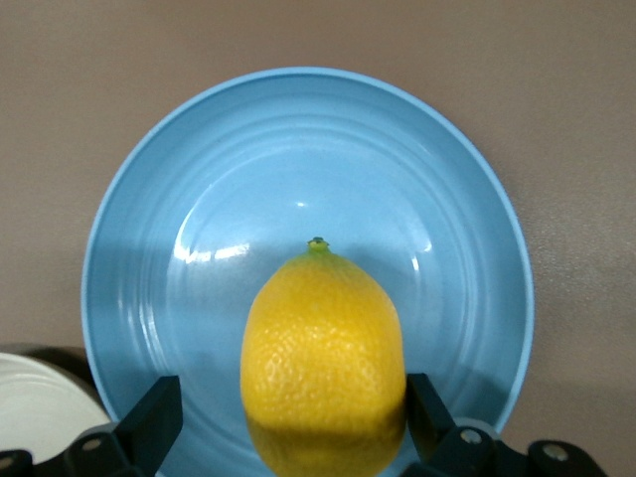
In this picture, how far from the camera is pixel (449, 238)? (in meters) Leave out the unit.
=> 0.163
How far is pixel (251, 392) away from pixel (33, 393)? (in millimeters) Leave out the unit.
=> 156
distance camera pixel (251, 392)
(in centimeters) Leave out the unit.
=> 12.6
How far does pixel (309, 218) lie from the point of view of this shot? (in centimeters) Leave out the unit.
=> 18.3
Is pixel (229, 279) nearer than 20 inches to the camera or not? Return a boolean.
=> True
